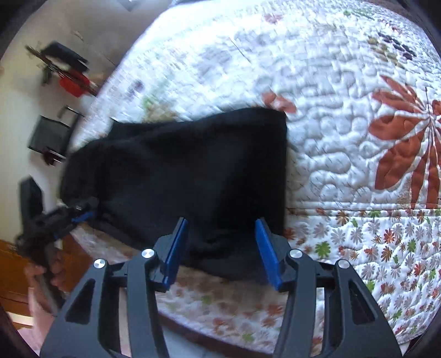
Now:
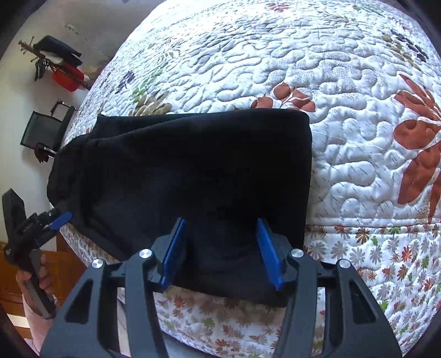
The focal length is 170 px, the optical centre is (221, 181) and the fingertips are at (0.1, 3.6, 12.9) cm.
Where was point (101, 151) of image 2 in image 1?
[115, 153]
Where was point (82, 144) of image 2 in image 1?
[96, 147]
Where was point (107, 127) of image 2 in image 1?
[118, 131]
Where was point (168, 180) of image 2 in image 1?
[173, 177]
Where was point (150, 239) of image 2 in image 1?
[158, 232]
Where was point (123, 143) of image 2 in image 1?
[135, 146]
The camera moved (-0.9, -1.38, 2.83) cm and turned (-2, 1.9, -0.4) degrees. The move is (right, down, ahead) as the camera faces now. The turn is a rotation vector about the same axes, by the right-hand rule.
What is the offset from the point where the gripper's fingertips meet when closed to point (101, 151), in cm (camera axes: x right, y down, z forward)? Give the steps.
In image 1: (115, 153)
Lens distortion: too large to triangulate
Depth ≈ 17.4 cm
Right of the camera ≈ -15.3 cm
Down from the camera ≈ -3.8 cm
From the fingertips = (right, down, depth) - fingertips = (-15.3, -3.8, 17.4) - (0.1, 3.6, 12.9) = (-15.4, -7.4, 4.5) cm
Between the fingers? no
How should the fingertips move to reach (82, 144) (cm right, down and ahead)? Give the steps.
In image 1: (96, 147)
Lens distortion: too large to triangulate
Depth ≈ 19.0 cm
Right of the camera ≈ -21.3 cm
Down from the camera ≈ -5.7 cm
From the fingertips = (right, down, depth) - fingertips = (-21.3, -5.7, 19.0) - (0.1, 3.6, 12.9) = (-21.4, -9.3, 6.1) cm
Between the fingers? no
